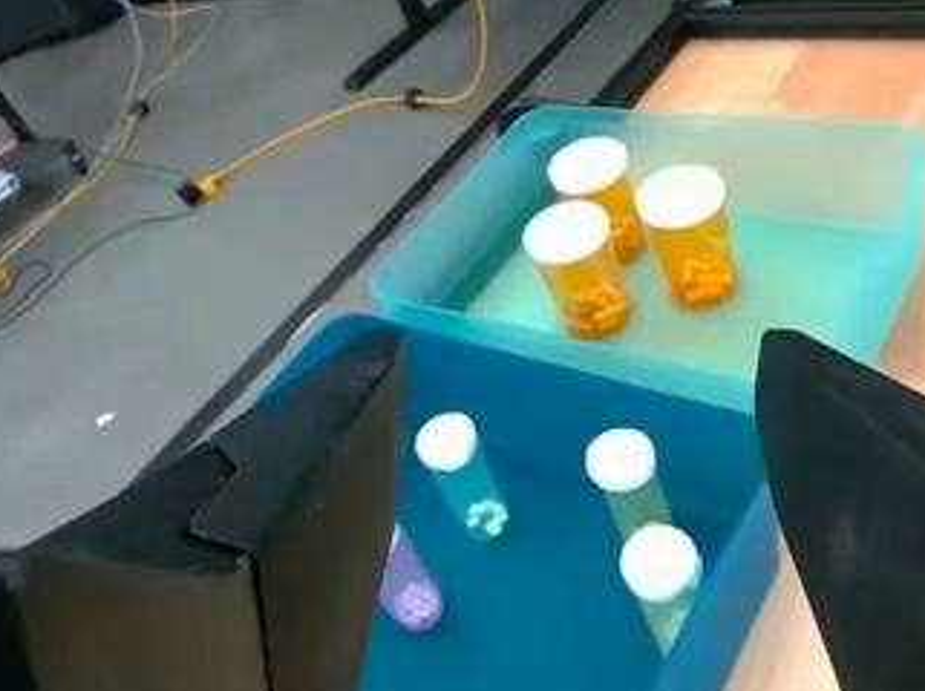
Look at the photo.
(1) With the camera held level facing north, which way from centre lies the teal bin located at (822,174), west or east?
Solution: east
(2) Suppose a robot must pull the teal bin located at (822,174), not push it, so it ends up further off-centre in the image. Which side of the teal bin located at (822,174) should the gripper hold, right or left?
Solution: right
